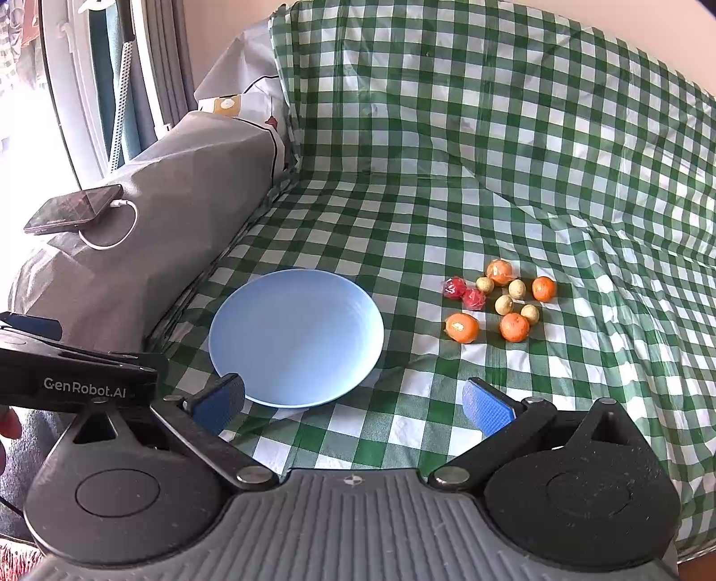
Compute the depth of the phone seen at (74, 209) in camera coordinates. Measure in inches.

Its depth is about 11.0 inches.

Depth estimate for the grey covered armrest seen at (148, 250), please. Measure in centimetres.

It's roughly 32.2 centimetres from the lens.

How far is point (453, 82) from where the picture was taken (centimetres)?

Somewhere near 51.3 centimetres.

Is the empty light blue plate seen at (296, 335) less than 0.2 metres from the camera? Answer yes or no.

No

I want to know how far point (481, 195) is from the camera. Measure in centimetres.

I'd say 55.8 centimetres.

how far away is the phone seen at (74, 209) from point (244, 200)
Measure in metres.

Just about 0.270 metres.

